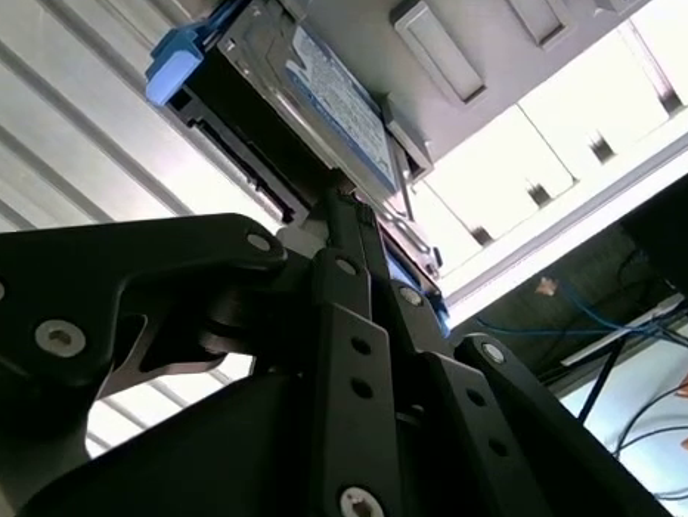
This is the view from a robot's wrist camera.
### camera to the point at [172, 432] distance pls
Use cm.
7.0 centimetres

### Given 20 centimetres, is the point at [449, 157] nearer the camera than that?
nope

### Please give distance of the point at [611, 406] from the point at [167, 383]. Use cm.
127.2 centimetres

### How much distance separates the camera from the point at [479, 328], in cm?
143.2 centimetres

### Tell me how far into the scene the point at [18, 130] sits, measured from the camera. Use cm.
31.1 centimetres

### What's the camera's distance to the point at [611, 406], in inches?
55.2 inches

